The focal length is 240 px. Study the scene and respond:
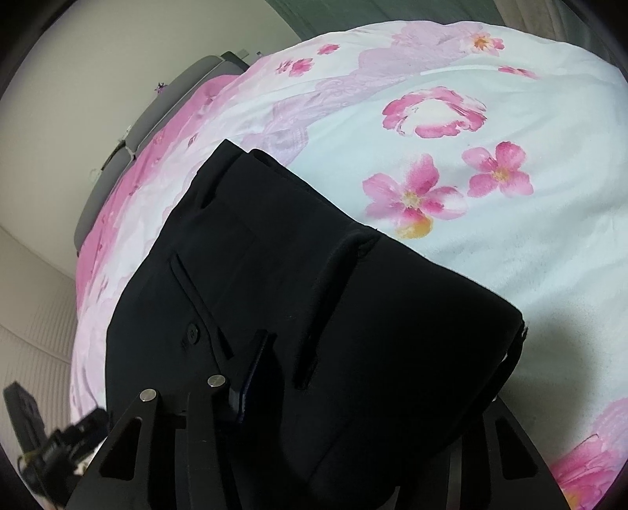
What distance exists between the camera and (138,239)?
0.315 m

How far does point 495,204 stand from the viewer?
87 millimetres

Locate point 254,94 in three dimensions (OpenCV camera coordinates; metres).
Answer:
(-0.104, -0.282, 0.305)

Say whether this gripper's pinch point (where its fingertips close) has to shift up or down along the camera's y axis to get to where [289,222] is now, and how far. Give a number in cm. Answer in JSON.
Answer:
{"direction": "up", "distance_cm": 6.1}

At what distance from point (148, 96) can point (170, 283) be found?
1903 millimetres

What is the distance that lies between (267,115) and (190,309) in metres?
0.242

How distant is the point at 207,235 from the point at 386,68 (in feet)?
0.853

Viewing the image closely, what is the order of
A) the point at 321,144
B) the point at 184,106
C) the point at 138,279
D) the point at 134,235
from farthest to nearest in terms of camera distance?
the point at 184,106 → the point at 134,235 → the point at 138,279 → the point at 321,144

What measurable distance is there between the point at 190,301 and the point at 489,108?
23.2cm

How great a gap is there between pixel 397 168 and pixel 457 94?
83 mm

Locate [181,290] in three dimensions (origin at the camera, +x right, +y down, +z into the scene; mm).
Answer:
(-98, 15, 153)

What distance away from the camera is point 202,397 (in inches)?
2.62

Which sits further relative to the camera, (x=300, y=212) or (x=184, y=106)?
(x=184, y=106)

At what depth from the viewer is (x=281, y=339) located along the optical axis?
4.20 inches

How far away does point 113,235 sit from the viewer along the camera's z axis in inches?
27.11

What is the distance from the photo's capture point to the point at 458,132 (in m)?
0.104

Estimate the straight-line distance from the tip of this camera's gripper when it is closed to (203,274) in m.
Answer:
0.086

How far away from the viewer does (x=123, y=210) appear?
74.7cm

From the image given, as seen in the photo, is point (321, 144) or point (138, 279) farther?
point (138, 279)

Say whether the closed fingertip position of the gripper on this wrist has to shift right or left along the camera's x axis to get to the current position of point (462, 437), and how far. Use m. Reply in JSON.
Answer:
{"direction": "right", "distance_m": 0.047}

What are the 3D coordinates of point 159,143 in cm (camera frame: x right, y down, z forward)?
(-77.5, -61.3, 86.6)

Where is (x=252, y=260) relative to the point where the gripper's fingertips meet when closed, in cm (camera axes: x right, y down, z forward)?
(-3.8, -4.2, 0.1)

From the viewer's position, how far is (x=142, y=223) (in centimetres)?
33.7

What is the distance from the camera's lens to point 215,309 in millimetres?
133

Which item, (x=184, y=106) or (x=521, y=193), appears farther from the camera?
(x=184, y=106)

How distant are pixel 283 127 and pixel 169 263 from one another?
0.173m

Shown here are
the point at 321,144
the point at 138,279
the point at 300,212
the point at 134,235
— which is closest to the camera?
the point at 300,212
